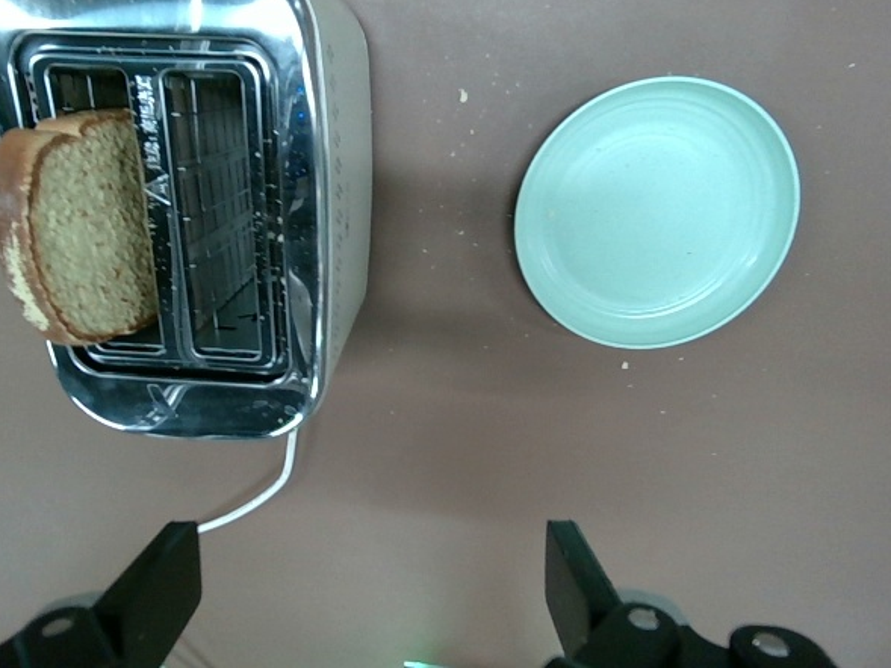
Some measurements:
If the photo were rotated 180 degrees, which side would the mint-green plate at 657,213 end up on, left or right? left
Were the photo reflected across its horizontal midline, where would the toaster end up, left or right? left
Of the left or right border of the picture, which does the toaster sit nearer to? left
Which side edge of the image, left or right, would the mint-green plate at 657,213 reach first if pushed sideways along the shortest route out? right
